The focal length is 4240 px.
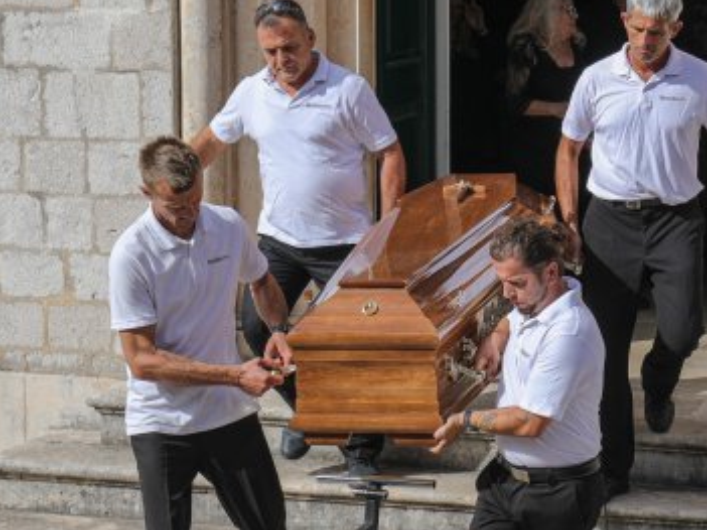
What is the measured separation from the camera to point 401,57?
62.1 feet

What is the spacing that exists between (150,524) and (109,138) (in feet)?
17.1

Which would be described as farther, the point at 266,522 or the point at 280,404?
the point at 280,404

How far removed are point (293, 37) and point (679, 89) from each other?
1.38 metres

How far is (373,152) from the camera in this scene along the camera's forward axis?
15433mm

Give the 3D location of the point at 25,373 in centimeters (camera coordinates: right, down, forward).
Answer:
(-143, 47, 1850)

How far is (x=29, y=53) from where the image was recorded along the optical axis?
1814cm

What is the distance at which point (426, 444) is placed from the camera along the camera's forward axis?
13069 mm

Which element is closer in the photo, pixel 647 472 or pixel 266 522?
pixel 266 522

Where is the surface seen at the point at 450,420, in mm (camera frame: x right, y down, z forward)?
(291, 466, 12752)

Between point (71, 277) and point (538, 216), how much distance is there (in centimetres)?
368

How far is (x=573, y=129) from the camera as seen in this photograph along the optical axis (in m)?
15.2

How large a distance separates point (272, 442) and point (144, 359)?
4.36 m

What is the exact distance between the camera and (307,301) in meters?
16.3

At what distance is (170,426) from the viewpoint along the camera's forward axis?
12.8 meters

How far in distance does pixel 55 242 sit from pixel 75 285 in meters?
0.20

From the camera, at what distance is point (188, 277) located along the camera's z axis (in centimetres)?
1289

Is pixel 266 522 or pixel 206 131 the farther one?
pixel 206 131

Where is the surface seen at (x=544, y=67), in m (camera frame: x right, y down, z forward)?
(0.86, -0.89, 19.04)

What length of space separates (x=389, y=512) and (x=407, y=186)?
146 inches

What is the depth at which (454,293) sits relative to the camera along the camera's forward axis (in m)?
13.6
